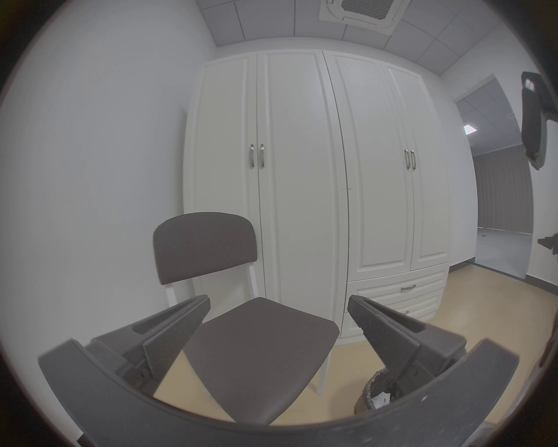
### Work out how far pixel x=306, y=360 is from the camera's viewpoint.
Around 0.282 m.

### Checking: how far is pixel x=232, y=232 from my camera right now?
Around 0.549 m.

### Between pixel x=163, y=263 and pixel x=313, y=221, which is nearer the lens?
Pixel x=163, y=263.

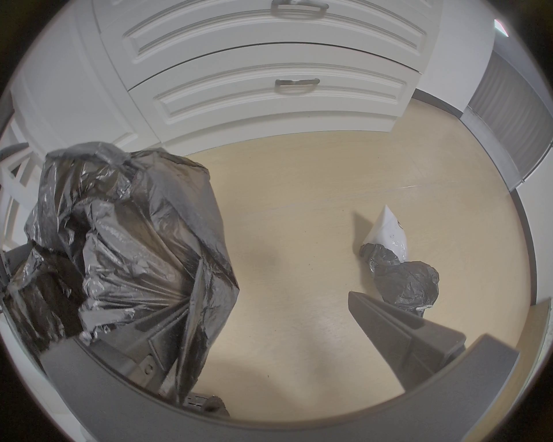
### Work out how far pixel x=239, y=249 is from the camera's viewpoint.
Around 0.295 m.

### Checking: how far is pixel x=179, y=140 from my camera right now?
Around 0.363 m.

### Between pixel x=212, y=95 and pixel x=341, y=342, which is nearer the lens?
Pixel x=341, y=342.

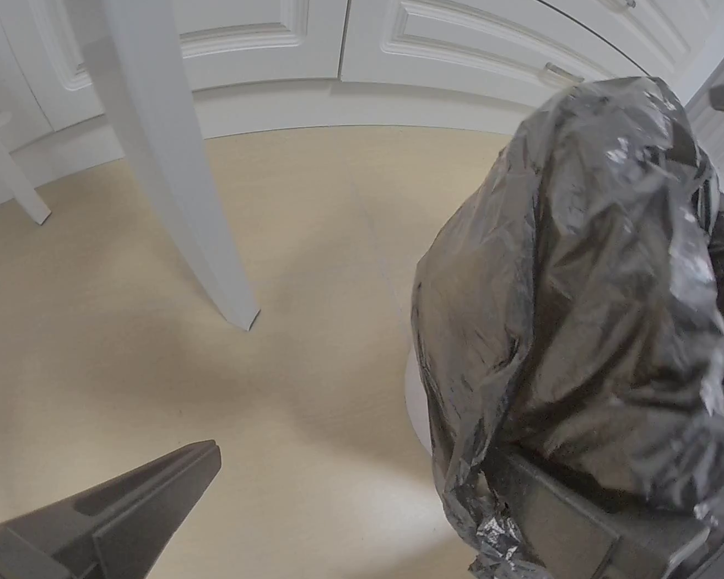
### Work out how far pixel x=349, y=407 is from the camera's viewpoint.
Around 0.244 m.

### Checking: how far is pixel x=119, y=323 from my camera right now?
Around 0.235 m.

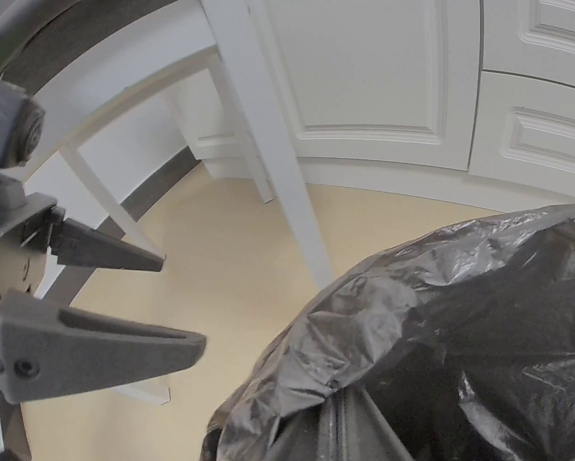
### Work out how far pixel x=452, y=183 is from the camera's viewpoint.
Around 0.397 m.

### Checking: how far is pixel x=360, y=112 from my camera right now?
Around 0.409 m.

